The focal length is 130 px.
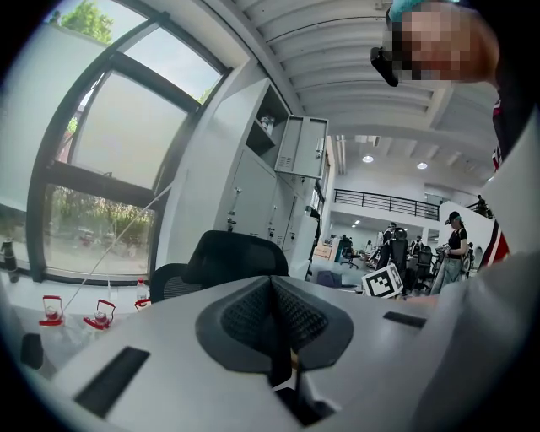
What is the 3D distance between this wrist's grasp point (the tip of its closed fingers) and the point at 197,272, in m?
0.32

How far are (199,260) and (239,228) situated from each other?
231 mm

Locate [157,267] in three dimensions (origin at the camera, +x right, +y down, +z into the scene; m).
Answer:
(-0.847, 0.396, 0.731)

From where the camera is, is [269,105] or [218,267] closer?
[218,267]

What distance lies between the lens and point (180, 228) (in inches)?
22.69

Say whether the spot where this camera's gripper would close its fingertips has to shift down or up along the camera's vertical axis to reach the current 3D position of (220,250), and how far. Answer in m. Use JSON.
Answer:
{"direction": "down", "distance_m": 0.059}

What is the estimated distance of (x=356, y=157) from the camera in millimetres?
5666

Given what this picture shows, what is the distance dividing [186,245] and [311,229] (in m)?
1.31

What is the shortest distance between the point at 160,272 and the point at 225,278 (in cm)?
20.4

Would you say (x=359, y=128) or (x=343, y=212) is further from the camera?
(x=343, y=212)

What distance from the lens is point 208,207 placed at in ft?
1.51

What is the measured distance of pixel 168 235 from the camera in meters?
0.67

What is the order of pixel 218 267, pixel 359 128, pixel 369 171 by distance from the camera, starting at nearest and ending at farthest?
pixel 218 267 < pixel 359 128 < pixel 369 171

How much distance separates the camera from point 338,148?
16.907 ft

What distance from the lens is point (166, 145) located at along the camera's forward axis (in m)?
0.81

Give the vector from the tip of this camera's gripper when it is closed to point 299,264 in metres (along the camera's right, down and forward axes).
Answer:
(0.288, 0.475, 1.162)

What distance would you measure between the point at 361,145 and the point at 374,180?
6.125 ft

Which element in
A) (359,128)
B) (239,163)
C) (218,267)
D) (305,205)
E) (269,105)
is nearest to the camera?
(218,267)

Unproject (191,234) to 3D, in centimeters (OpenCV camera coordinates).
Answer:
(-34.9, 8.8, 50.5)

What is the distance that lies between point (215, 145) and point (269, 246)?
0.53m

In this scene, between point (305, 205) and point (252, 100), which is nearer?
point (252, 100)

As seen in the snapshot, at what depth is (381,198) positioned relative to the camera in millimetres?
5326

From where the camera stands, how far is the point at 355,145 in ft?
16.50

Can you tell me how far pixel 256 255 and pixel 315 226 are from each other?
4.206ft

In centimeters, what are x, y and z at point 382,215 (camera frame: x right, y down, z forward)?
(553.7, 7.1, 516.4)

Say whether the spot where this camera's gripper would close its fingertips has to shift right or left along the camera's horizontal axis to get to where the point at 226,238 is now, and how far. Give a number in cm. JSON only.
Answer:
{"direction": "left", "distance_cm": 15.5}

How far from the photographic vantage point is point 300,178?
3.364 feet
